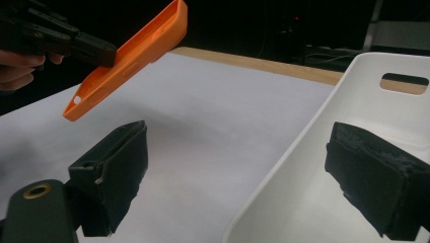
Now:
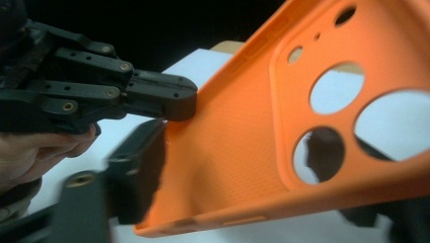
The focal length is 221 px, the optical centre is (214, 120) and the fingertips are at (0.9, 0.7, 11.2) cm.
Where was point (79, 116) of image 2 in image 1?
[43, 43]
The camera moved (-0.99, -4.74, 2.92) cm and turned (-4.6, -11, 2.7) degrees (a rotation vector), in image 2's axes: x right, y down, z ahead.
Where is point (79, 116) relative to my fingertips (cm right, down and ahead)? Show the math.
In image 1: (43, 43)
Lens distortion: small
Corrected for the turn = (43, 43) rotated by (4.6, 11, -2.7) degrees = (96, 40)
Parallax in y = 40 - 116 = -76 px
Pixels from centre = 40 - 120 = -80 px
Depth = (focal length * move down - pixels from centre * move ahead) / parallax = (221 * (-4.74) - (-80) * 2.92) / (-76) = (-1047.54 - (-233.6)) / (-76) = -813.94 / (-76) = 10.7 cm
Right of the camera = (x - centre x) * depth / focal length = (79 - 214) * 10.7 / 221 = -6.5 cm
Down from the camera = (y - centre y) * depth / focal length = (116 - 120) * 10.7 / 221 = -0.2 cm
Offset = (right, down, depth) - fingertips = (-6.5, -0.2, 10.7) - (0.9, 0.7, 11.2) = (-7.4, -0.9, -0.5) cm
Between the fingers? no
